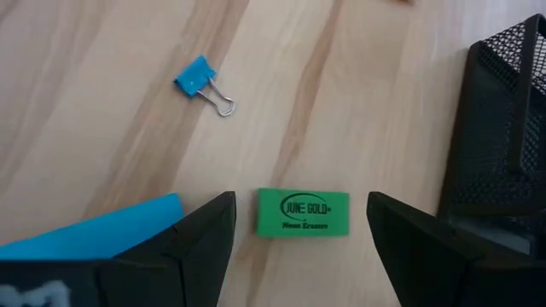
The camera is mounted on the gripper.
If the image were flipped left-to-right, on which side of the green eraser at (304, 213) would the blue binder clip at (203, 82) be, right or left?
right
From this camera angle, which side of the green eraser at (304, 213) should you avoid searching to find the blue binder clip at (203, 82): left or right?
right
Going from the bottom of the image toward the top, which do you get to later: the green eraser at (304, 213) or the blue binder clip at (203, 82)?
the blue binder clip
